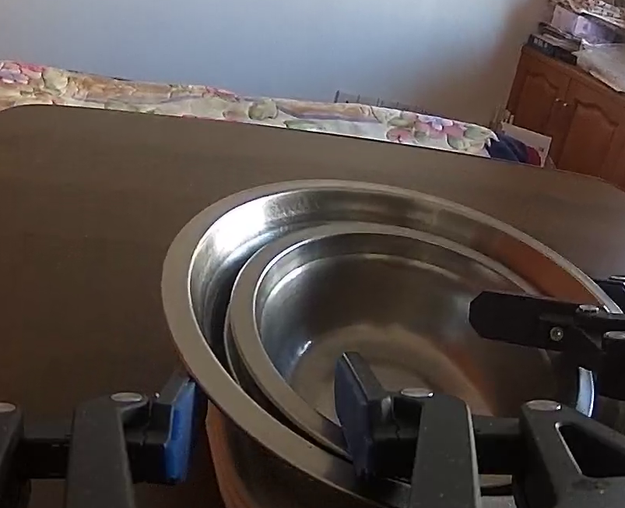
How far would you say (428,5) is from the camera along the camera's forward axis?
84.35 inches

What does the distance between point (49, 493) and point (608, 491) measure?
17.4 cm

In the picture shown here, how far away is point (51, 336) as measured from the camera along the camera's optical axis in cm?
24.3

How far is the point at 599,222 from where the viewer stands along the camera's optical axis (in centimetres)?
52.5

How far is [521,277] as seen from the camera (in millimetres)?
231

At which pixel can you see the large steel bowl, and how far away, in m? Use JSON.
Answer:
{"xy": [224, 241], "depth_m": 0.195}

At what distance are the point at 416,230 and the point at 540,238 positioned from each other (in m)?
0.27

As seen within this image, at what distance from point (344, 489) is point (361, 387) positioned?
0.02 metres

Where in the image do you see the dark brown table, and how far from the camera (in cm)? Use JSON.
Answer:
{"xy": [22, 241], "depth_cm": 30.0}

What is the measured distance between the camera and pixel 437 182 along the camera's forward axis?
0.51 meters

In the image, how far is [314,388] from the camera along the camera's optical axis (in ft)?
0.67

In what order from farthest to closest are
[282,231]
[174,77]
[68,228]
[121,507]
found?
[174,77] → [68,228] → [282,231] → [121,507]

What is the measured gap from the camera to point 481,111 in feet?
7.96

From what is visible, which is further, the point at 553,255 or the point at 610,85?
the point at 610,85

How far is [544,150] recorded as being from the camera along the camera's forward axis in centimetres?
213.3

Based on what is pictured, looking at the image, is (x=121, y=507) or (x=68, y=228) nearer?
(x=121, y=507)

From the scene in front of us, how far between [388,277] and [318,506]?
0.12 m

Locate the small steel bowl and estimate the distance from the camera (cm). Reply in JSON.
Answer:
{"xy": [395, 310], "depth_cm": 23.3}

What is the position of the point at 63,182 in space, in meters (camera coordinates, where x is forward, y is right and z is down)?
(0.368, -0.169, -0.048)

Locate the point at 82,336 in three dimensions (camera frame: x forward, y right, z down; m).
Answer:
(0.250, -0.105, 0.038)
